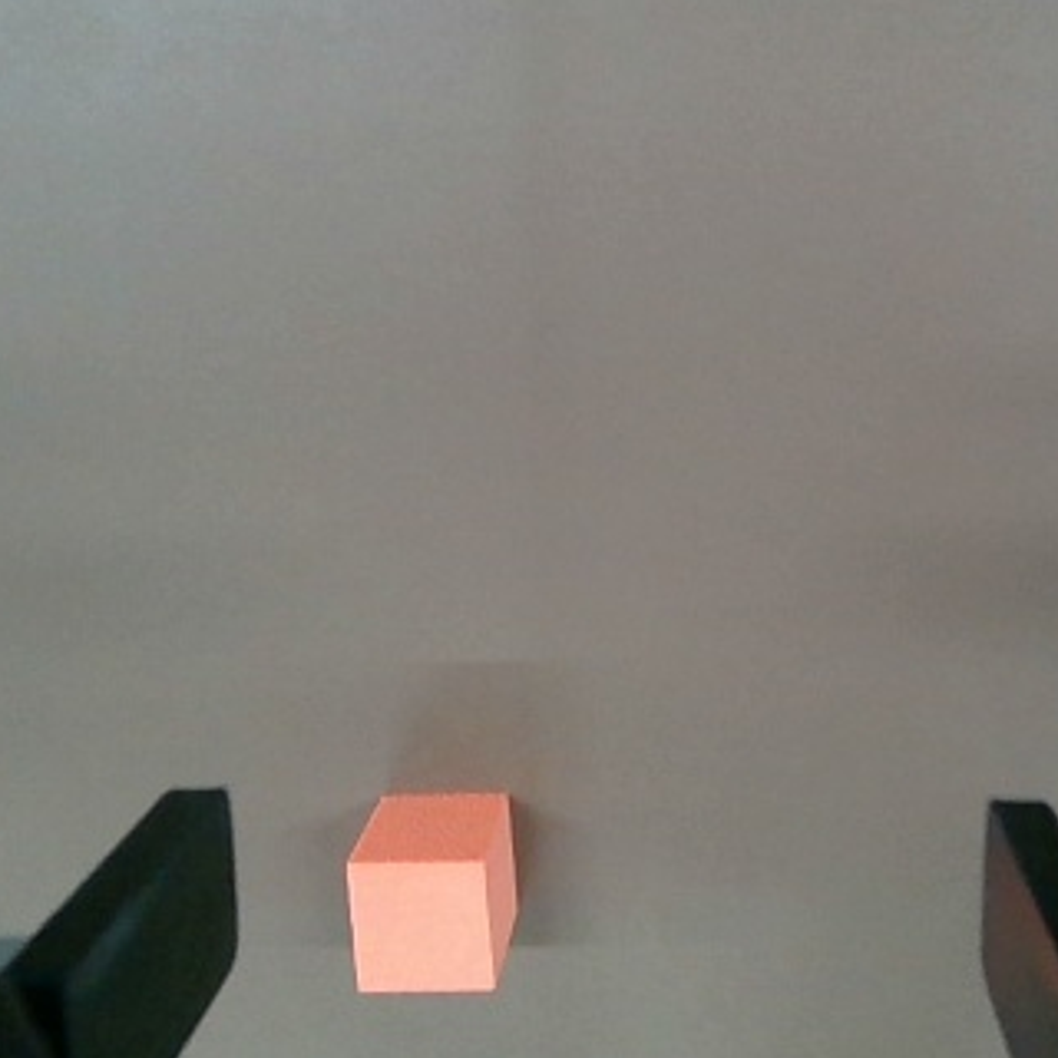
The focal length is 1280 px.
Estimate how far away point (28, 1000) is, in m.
0.113
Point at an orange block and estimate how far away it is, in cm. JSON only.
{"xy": [428, 867], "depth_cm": 54.6}
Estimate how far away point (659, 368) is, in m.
0.562
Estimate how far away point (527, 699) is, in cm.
59.2
